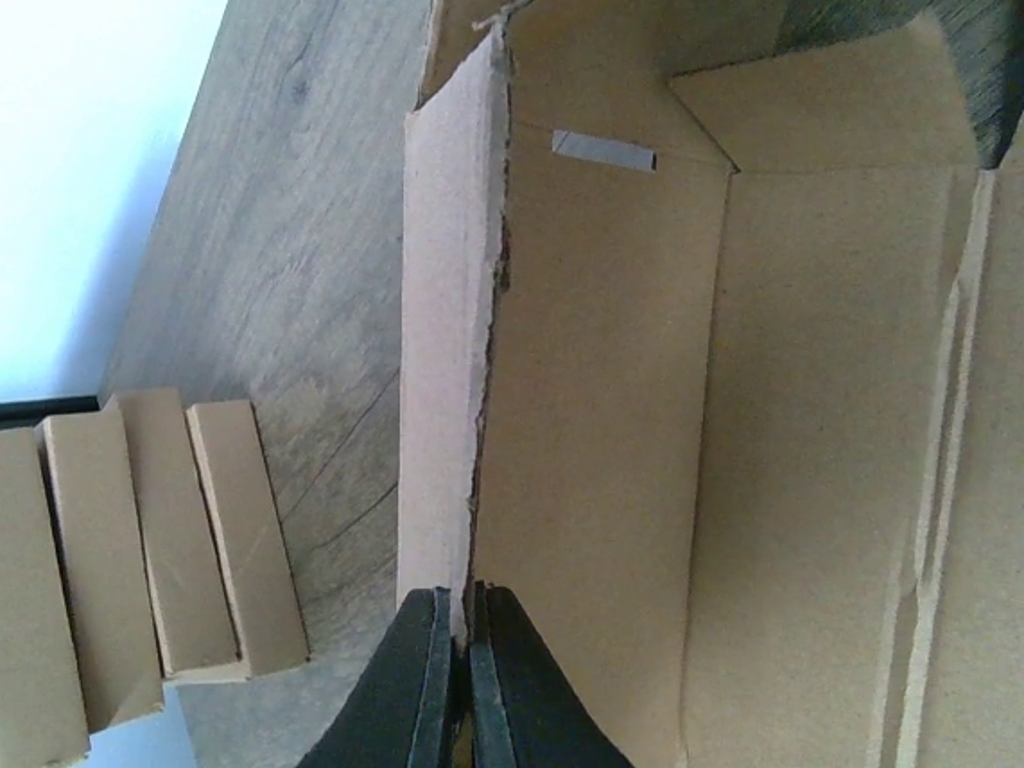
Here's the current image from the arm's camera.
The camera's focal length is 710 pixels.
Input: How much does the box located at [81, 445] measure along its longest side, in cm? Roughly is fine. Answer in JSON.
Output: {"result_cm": 13}
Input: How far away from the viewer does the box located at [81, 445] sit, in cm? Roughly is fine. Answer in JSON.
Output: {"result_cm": 30}
